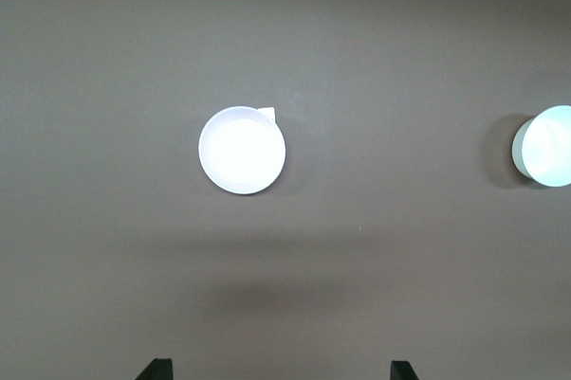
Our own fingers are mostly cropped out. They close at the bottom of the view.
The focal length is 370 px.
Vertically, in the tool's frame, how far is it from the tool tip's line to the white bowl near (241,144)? Up by 15cm
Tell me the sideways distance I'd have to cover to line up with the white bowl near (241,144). Left by 9cm
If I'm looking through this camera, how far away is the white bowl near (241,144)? 55cm
